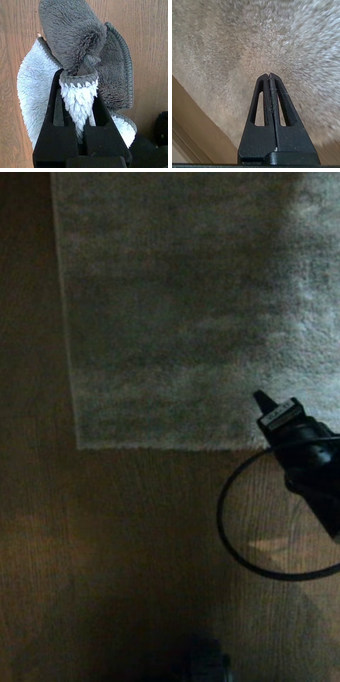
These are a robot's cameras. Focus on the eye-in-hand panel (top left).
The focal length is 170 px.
The point at column 163, row 31 appears at a camera distance of 47cm.
Of the point at column 9, row 104 and the point at column 28, row 37, the one nearer the lens is the point at column 28, row 37.
As far as I can tell, the point at column 150, row 20 is 46cm from the camera.
The estimated depth of the point at column 151, row 41 from the camera is 48cm.
In this image, the depth of the point at column 158, row 108 is roughly 58cm.
The point at column 14, row 84 lies at roughly 47cm from the camera.
